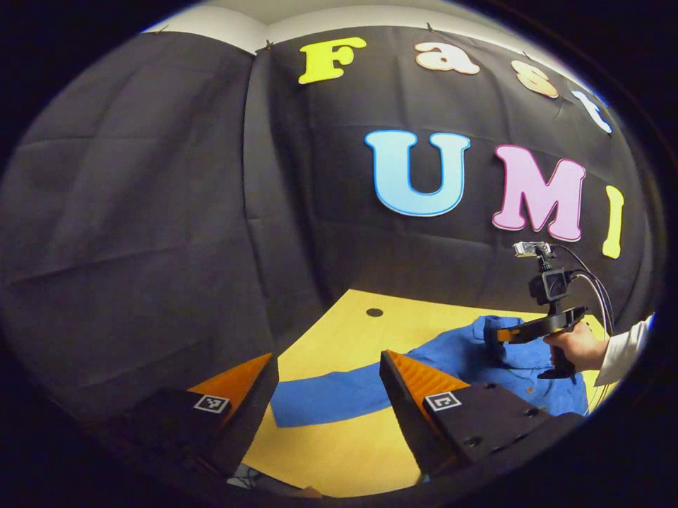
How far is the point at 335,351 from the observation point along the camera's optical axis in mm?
499

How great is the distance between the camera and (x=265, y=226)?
825mm

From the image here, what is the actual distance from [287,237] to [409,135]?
615mm

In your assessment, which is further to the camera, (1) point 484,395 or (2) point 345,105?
(2) point 345,105

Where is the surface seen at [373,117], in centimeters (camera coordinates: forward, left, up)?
(62.6, -12.2, 52.2)

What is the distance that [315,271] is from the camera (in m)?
0.91

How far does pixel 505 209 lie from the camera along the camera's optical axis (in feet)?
1.82

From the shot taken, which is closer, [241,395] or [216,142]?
[241,395]

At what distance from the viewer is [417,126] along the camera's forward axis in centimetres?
58.6

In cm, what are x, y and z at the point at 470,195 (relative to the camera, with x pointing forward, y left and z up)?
(59.6, -40.9, 20.9)

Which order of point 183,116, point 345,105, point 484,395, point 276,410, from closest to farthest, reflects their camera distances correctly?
1. point 484,395
2. point 276,410
3. point 183,116
4. point 345,105

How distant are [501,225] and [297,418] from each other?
2.562 ft

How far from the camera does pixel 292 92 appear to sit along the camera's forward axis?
670 millimetres

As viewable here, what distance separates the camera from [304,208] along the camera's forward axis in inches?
32.95

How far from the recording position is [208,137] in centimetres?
58.0

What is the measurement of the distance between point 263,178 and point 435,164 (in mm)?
605

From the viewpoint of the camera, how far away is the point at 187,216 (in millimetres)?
580

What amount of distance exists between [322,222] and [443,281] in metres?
0.50

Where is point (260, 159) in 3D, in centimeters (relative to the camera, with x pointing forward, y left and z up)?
(74.5, 29.1, 40.9)

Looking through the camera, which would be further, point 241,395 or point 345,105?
point 345,105

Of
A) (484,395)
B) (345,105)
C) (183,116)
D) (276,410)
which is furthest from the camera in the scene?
(345,105)

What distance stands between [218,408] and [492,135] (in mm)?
853

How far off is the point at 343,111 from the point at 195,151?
0.53 meters
